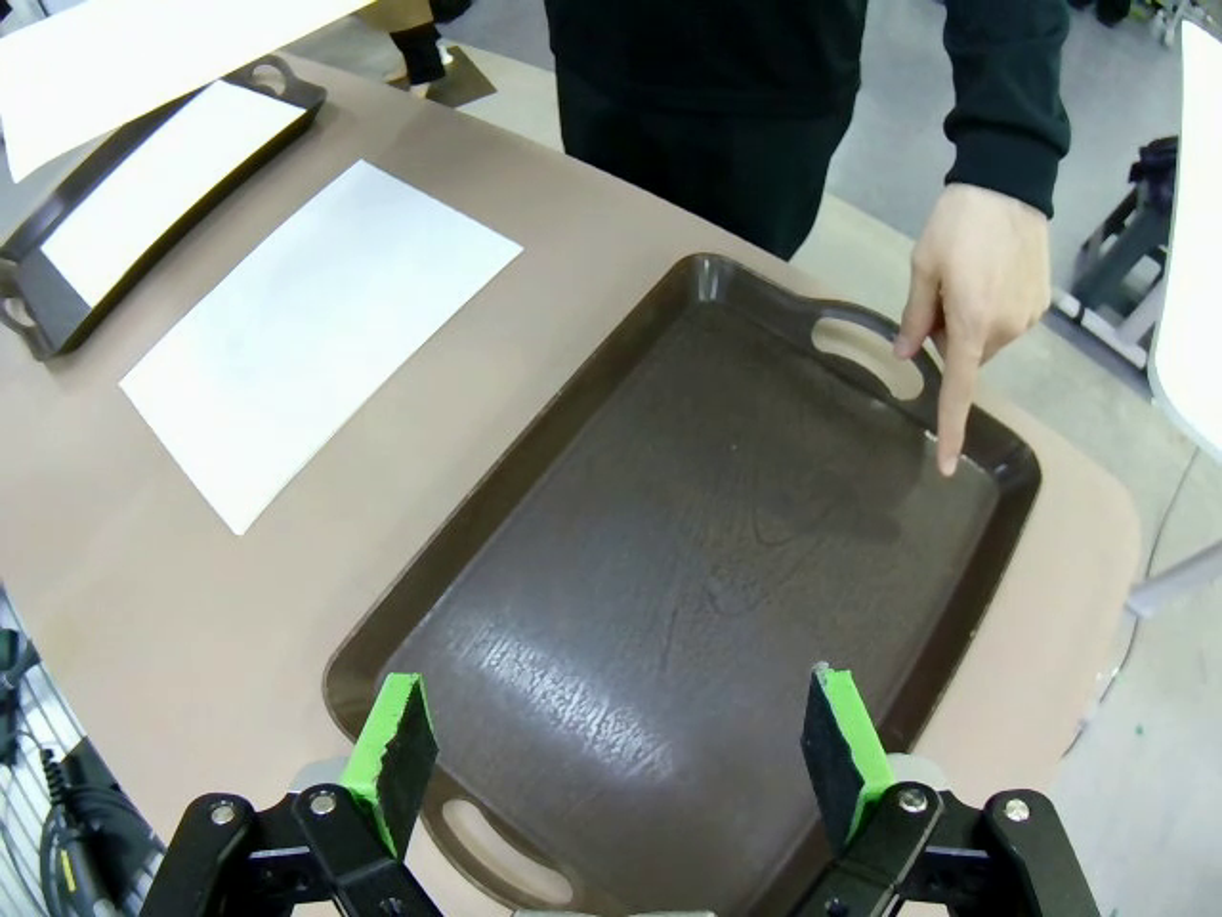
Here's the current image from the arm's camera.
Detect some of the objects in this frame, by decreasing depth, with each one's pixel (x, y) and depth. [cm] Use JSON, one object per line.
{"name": "white paper sheet", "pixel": [224, 125], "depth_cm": 60.0}
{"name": "white paper sheet", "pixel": [262, 373], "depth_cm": 46.6}
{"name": "brown plastic tray", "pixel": [615, 639], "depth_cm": 37.9}

